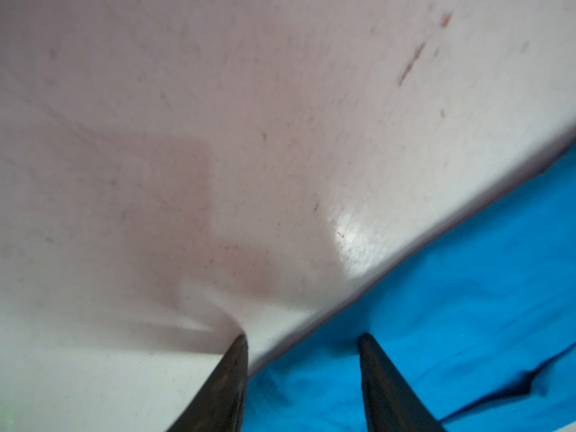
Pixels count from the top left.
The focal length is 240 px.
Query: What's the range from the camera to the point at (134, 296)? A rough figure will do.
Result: 8 centimeters
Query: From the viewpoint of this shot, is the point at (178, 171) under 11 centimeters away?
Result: Yep
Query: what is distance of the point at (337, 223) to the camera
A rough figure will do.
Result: 8 centimeters
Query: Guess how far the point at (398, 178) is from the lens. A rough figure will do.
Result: 7 centimeters
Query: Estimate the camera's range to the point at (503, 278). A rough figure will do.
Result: 9 centimeters
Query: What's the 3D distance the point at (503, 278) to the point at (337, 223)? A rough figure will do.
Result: 7 centimeters
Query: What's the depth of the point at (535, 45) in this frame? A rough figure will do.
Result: 6 centimeters
